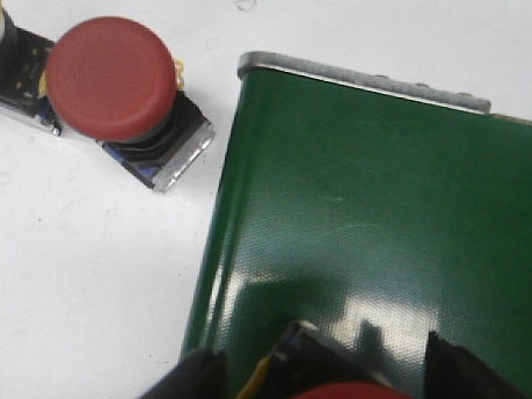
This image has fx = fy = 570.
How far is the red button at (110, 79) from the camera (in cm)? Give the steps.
Physical size ≈ 3.8 cm
Edge pixels: (46, 79), (175, 79)
Size in pixels = 175 - 46 = 129 px
Distance = focal length * physical size / size in pixels = 570 * 3.8 / 129 = 16.8 cm
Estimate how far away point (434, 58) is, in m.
0.26
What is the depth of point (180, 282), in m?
0.24
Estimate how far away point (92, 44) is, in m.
0.17
